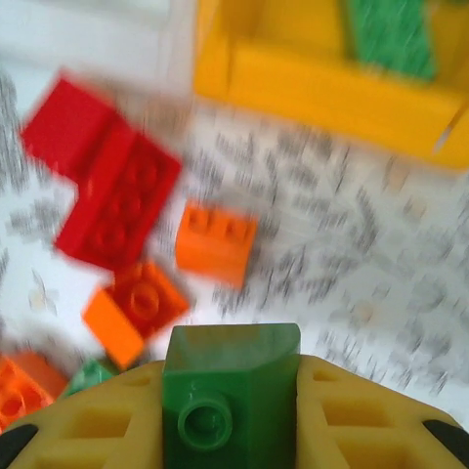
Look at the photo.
**Question:** Would the orange sloped lego near (215, 236) need a longer hook than the green plastic brick near (228, 375) to pull it in to the camera?
a: yes b: no
**Answer:** a

**Question:** If I put my fingers on the right side of the orange brick near (126, 312), from the camera's view, are they between the orange brick near (126, 312) and the orange sloped lego near (215, 236)?
a: no b: yes
**Answer:** b

**Question:** In a camera coordinate system whose z axis points into the scene, would the orange brick near (126, 312) sit at a higher z than the green plastic brick near (228, 375)?
a: no b: yes
**Answer:** b

**Question:** If a vertical line swept across the image from left to right, which would it hit last: the green plastic brick near (228, 375) or the orange brick near (126, 312)?
a: the green plastic brick b: the orange brick
**Answer:** a

